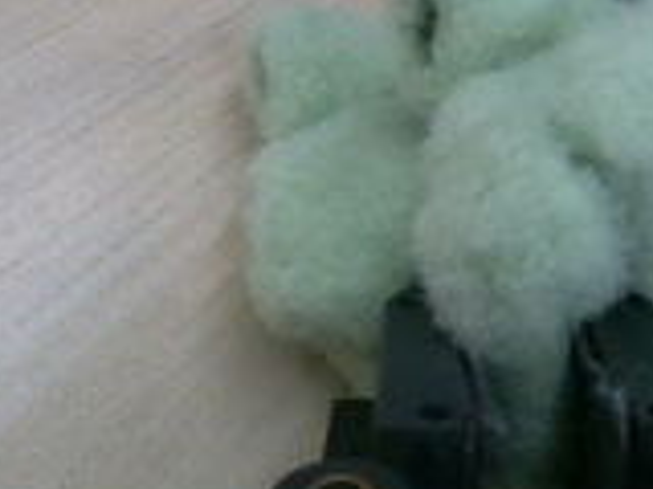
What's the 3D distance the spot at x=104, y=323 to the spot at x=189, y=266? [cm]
around 1.4 cm

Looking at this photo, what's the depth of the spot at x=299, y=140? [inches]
around 4.3 in

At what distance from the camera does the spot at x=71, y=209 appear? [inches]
around 4.5 in

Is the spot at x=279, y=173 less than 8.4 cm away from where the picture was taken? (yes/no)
no

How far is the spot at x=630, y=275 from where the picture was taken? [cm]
around 8.2 cm

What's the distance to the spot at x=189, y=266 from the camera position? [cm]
around 11.8 cm

